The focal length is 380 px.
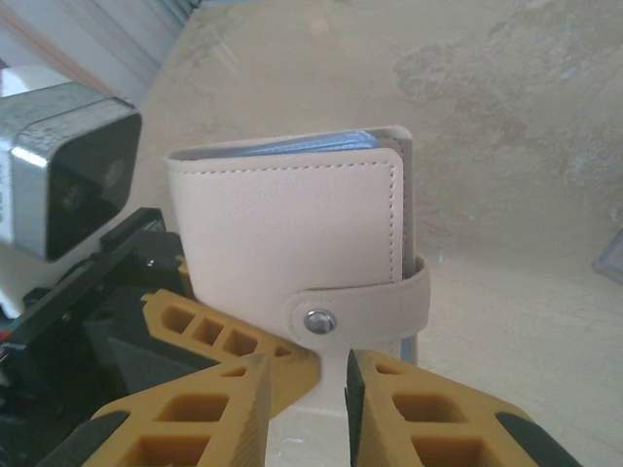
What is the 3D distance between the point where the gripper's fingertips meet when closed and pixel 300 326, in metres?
0.03

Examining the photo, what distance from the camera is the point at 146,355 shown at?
118 millimetres

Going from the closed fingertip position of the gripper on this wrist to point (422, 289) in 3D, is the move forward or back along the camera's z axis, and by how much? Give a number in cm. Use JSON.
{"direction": "forward", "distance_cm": 2.8}

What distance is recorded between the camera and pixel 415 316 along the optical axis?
123 millimetres

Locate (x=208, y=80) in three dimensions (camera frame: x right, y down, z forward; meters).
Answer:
(-0.161, -0.242, 0.612)

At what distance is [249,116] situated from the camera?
20.99 inches

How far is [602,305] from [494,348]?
8.3 cm

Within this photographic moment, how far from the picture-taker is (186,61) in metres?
0.66

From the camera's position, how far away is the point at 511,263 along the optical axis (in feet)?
1.05

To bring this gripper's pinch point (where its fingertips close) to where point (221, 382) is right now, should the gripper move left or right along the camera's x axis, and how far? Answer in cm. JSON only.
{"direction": "left", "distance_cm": 1.8}

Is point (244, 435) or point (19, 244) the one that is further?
point (19, 244)

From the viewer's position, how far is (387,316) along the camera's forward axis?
0.12 metres

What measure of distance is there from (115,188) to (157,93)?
2.002ft

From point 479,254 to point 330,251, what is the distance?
0.856 feet

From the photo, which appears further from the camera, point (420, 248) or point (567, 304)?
point (420, 248)

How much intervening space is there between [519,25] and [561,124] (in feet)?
0.44

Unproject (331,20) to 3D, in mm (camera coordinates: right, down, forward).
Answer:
(32, -298, 540)

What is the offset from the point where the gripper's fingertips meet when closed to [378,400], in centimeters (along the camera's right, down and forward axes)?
(1.2, -0.4, -2.6)

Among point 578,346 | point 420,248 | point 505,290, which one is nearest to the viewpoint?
point 578,346

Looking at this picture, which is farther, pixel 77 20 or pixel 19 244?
pixel 77 20

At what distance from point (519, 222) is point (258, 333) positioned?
28.2 cm

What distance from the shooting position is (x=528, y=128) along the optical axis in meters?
0.36

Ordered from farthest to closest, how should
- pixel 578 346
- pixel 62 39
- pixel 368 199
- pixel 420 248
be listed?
pixel 62 39, pixel 420 248, pixel 578 346, pixel 368 199

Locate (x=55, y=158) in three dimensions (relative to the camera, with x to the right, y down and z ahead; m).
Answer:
(-0.063, -0.018, 0.095)

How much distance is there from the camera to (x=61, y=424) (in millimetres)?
125

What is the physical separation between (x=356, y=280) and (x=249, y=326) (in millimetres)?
43

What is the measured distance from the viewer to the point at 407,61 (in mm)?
451
